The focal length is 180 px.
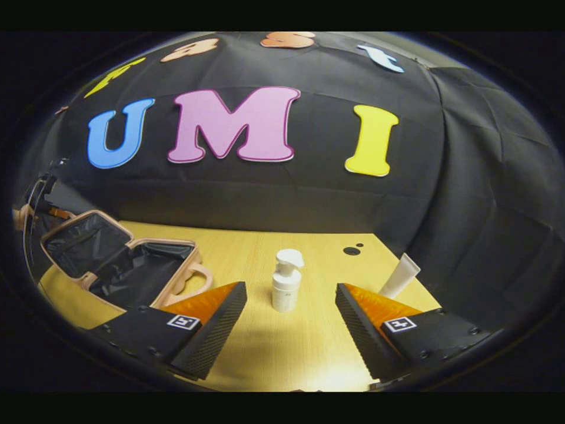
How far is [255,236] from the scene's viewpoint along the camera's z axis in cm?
57.9

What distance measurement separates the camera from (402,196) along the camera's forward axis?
1.786 ft

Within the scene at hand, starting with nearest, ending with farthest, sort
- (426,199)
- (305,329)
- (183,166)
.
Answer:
1. (305,329)
2. (183,166)
3. (426,199)

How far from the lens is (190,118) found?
0.37 meters

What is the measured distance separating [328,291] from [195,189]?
492mm

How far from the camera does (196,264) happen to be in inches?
13.68

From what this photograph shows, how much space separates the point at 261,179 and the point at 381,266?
0.45 m

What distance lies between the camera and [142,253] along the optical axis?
367mm

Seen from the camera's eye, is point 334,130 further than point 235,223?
No

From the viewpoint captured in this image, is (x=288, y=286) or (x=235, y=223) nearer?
(x=288, y=286)

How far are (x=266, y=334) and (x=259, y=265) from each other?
218 millimetres

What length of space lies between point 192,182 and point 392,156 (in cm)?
63.7

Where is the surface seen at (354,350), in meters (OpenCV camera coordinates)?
(0.121, 0.261, 0.183)

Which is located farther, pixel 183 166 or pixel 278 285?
pixel 183 166

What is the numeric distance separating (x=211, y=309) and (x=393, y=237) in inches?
30.11

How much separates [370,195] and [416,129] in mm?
360

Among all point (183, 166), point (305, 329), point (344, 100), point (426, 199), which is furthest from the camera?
point (426, 199)

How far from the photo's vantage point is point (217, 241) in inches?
20.96

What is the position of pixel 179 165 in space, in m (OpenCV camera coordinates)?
(-0.314, -0.166, 0.453)

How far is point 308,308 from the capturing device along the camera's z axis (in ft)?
0.98

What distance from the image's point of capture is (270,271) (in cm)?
41.0

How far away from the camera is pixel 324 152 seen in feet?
1.51

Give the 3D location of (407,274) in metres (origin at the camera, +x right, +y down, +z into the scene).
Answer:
(0.199, 0.108, 0.211)
